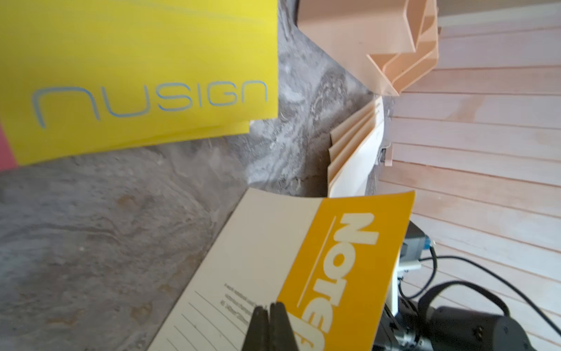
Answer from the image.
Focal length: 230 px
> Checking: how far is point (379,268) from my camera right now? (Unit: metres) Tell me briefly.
Approximately 0.12 m.
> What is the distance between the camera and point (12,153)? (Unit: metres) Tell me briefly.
0.08 m from the camera.
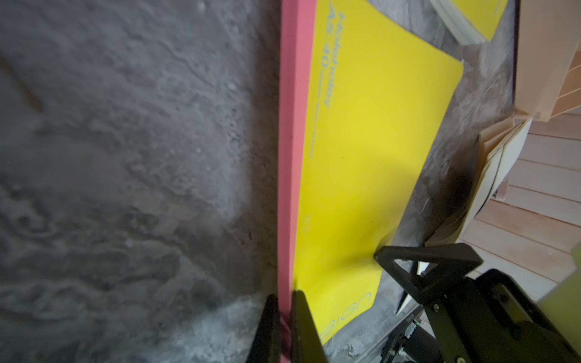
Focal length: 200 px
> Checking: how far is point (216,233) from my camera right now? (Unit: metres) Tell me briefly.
Approximately 0.08 m.
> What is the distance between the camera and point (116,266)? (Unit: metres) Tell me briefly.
0.06 m from the camera.
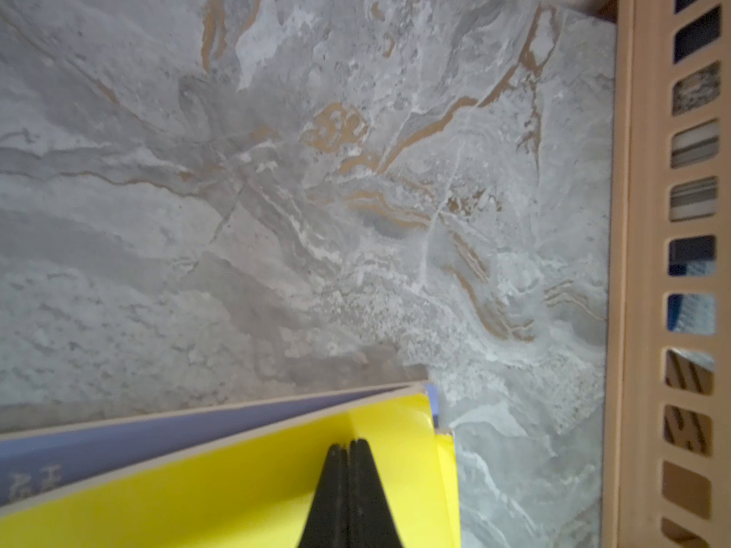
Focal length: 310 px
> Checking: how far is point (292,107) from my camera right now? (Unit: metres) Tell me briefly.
Approximately 0.11 m.
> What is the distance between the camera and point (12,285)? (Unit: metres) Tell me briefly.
0.08 m from the camera.
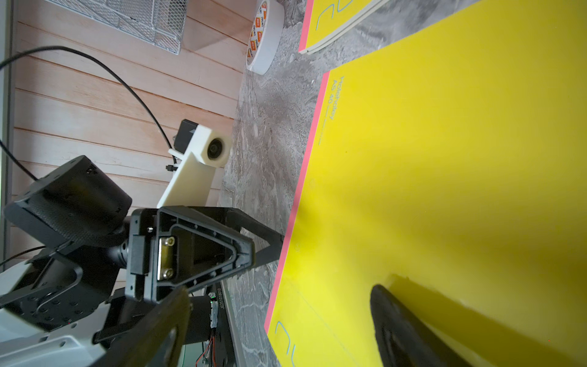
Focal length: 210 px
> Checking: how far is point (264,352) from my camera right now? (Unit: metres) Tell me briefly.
Approximately 0.19 m.
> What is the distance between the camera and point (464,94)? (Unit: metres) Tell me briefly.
0.08 m from the camera.
